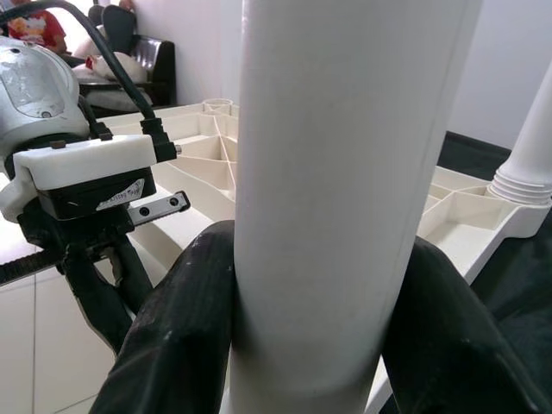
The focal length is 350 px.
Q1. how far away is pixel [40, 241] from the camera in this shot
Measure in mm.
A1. About 197 mm.

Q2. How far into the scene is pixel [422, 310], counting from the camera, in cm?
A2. Approximately 6.1 cm.

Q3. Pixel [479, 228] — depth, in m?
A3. Depth: 0.344 m.

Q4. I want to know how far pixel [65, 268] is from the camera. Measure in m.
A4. Maybe 0.193 m.

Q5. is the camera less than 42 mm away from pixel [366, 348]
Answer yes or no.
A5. No

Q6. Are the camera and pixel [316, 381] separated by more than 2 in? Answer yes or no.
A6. Yes

